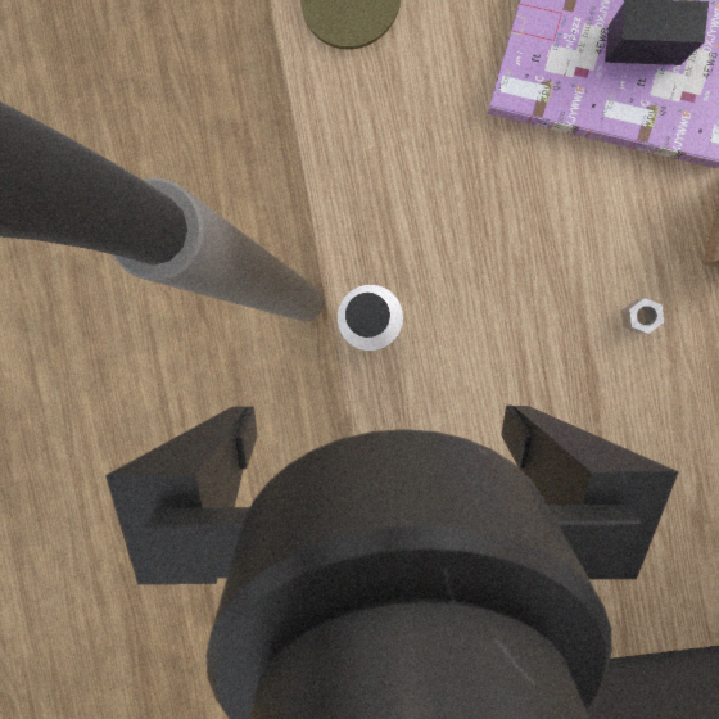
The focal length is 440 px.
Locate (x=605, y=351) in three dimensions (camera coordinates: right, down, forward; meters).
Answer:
(0.212, -0.007, 0.379)

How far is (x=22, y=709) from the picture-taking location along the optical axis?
45.00 inches

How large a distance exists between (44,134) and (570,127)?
1.227 feet

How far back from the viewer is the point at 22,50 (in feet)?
3.564

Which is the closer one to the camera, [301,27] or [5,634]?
[301,27]

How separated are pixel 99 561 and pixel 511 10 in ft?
4.434

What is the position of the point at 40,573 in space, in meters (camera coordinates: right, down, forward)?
(-0.819, 0.549, 1.127)

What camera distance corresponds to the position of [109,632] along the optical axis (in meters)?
1.118

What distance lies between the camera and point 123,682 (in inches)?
44.06

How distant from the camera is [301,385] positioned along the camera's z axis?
106.0 cm

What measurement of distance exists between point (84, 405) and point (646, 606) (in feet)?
3.906

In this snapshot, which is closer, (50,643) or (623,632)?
(623,632)

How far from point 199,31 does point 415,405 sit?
1142 mm

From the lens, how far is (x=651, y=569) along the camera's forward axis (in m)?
0.382

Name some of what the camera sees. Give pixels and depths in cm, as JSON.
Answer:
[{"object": "block", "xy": [656, 31], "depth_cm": 33.2}, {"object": "book", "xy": [601, 94], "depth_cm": 36.2}, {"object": "bottle", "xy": [370, 317], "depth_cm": 29.2}, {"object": "nut", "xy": [651, 311], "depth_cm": 36.8}]

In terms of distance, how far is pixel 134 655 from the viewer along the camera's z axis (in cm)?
111.5

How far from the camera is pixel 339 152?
0.391 meters

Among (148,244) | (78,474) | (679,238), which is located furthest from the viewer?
(78,474)
